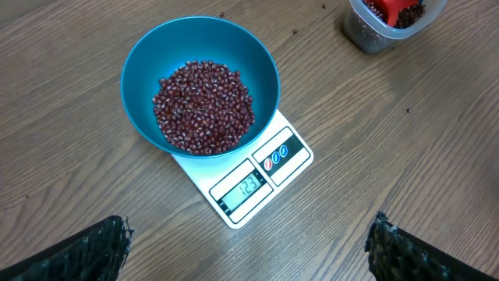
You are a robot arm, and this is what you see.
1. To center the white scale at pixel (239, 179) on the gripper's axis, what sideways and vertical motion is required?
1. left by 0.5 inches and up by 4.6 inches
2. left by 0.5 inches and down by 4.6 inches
2.
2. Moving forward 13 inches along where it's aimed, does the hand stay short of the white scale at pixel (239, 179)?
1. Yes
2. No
2.
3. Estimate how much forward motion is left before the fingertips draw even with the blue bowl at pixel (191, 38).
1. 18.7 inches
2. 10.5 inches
2.
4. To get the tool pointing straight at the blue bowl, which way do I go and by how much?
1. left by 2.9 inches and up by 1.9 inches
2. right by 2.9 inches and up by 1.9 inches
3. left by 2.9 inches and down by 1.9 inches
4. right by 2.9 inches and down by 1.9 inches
1.
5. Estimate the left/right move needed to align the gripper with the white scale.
Left by 0.5 inches.
